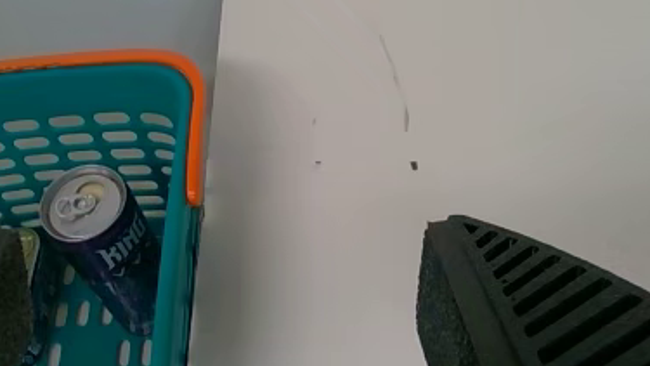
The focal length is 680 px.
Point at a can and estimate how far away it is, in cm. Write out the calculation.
Pixel: (92, 217)
Edge pixels: (81, 274), (146, 222)
Apparent size = sqrt((146 - 81)^2 + (274 - 222)^2) = 83 px
Actual size: about 5.1 cm
Distance = focal length * actual size / apparent size = 680 * 5.1 / 83 = 41.8 cm
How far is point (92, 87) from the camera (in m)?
0.448
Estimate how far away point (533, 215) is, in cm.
37.9
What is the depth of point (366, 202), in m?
0.400
